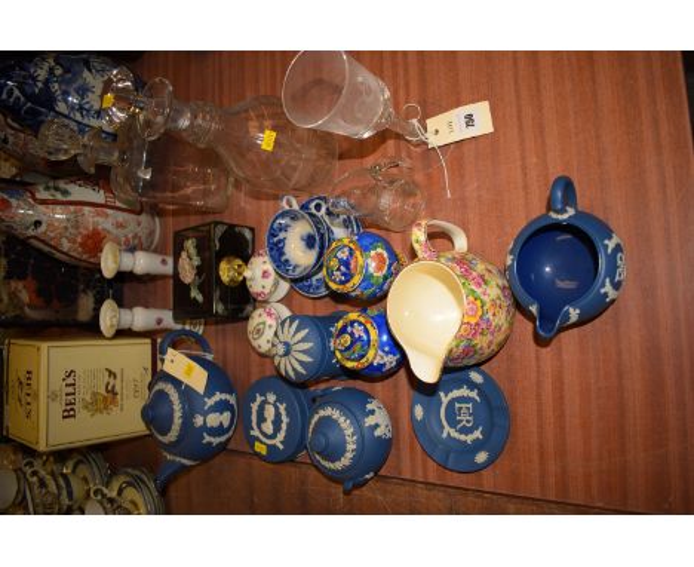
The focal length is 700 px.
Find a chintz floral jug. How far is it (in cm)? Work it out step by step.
Location: (448, 306)
Edges: (442, 221), (453, 365)
Apparent span = sqrt((453 - 442)^2 + (365 - 221)^2) = 144 px
Real span ≈ 13.4 cm
Distance from the camera = focal length * real span / apparent span = 700 * 13.4 / 144 = 65.1 cm
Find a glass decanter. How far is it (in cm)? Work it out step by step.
Location: (235, 137)
Edges: (107, 92), (332, 169)
Apparent span = sqrt((332 - 107)^2 + (169 - 92)^2) = 238 px
Real span ≈ 26.1 cm
Distance from the camera = focal length * real span / apparent span = 700 * 26.1 / 238 = 76.8 cm
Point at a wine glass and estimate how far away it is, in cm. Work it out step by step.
Location: (340, 97)
Edges: (285, 74), (424, 138)
Apparent span = sqrt((424 - 285)^2 + (138 - 74)^2) = 153 px
Real span ≈ 15.1 cm
Distance from the camera = focal length * real span / apparent span = 700 * 15.1 / 153 = 69.1 cm
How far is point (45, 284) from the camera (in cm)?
97.5
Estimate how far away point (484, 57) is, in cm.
72.4
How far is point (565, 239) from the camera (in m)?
0.667
